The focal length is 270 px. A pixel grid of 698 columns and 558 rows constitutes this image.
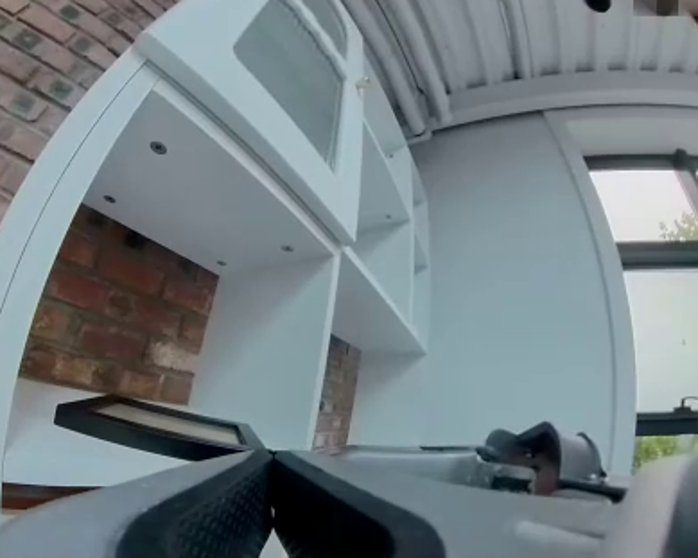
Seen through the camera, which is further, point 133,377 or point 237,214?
point 133,377

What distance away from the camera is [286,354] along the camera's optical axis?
310 millimetres

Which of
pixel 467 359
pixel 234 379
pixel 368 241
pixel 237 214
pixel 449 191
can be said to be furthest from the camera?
pixel 449 191

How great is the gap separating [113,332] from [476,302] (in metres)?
1.155

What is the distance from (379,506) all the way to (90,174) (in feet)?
0.635

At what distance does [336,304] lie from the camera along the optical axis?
0.561 meters

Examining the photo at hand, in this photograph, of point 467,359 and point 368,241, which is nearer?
point 368,241

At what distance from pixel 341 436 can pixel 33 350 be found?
3.394 ft

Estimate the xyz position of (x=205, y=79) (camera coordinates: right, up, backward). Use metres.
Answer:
(-0.092, 0.149, -0.158)

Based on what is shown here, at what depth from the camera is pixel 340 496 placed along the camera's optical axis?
0.063 metres

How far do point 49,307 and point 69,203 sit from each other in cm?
30.7

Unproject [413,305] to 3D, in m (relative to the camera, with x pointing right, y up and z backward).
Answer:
(0.232, -0.093, -0.994)

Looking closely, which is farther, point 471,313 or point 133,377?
point 471,313

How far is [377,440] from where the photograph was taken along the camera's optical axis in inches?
33.48

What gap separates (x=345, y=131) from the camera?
0.381m

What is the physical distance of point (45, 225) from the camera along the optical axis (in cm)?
7.8

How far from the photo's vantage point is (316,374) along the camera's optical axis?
0.930ft

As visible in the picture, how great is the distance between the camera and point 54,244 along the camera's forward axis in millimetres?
82

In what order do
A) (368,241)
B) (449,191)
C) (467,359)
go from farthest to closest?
(449,191), (467,359), (368,241)

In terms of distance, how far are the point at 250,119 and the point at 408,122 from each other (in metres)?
1.552

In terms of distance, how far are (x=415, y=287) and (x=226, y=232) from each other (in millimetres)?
825

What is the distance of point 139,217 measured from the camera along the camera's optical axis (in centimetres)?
27.2

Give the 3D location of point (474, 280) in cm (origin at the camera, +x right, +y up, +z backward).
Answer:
(55.0, 0.1, -120.4)
